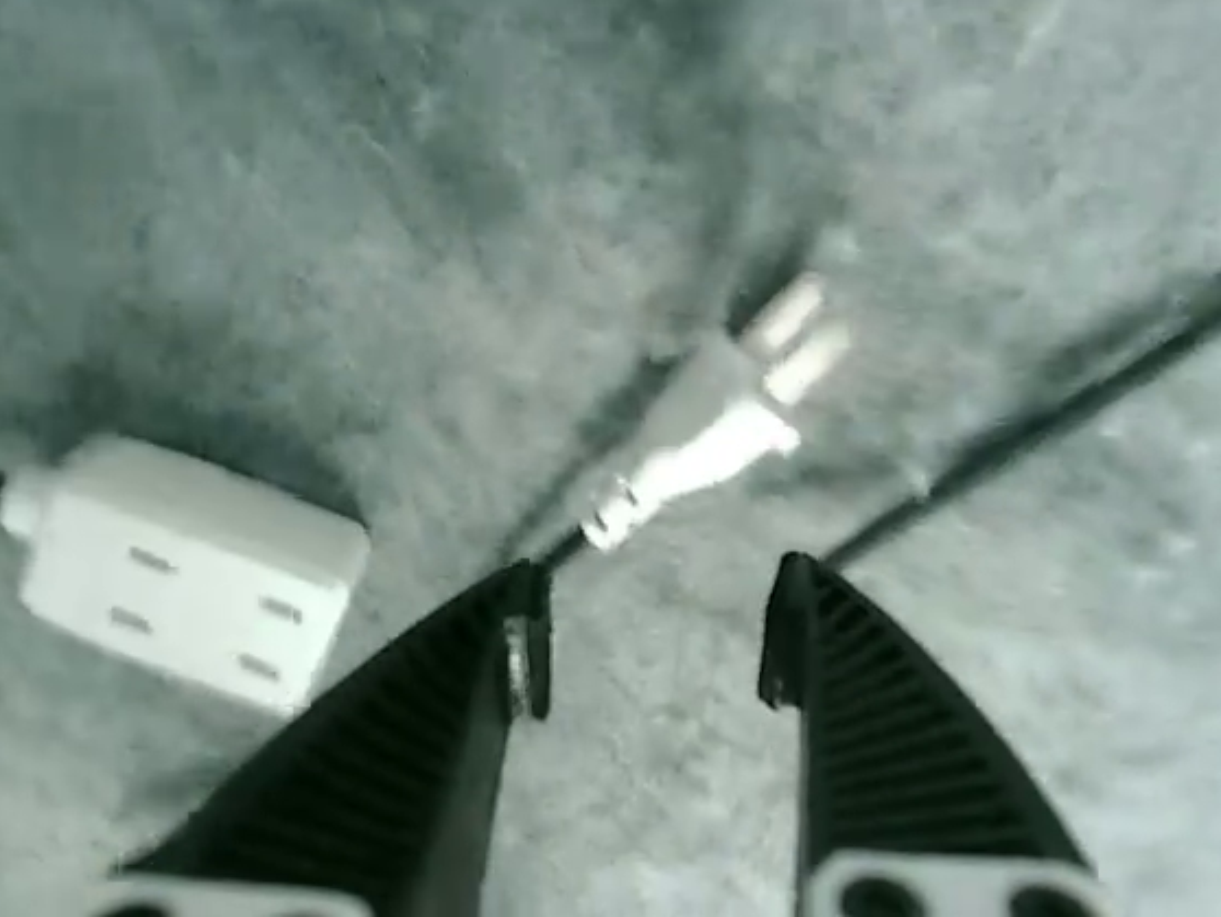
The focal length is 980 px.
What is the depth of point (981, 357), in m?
0.161
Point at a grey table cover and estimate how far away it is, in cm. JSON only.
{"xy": [349, 130], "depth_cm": 14.6}
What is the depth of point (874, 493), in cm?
17.0
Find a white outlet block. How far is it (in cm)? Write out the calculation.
Pixel: (182, 572)
Opposite edges: (0, 493), (338, 628)
Apparent span = sqrt((338 - 0)**2 + (628 - 493)**2) = 364 px
Actual span ~ 5.9 cm
Depth = focal length * actual span / apparent span = 980 * 5.9 / 364 = 15.9 cm
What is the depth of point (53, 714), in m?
0.189
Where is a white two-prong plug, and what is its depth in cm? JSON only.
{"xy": [716, 432], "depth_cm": 16.5}
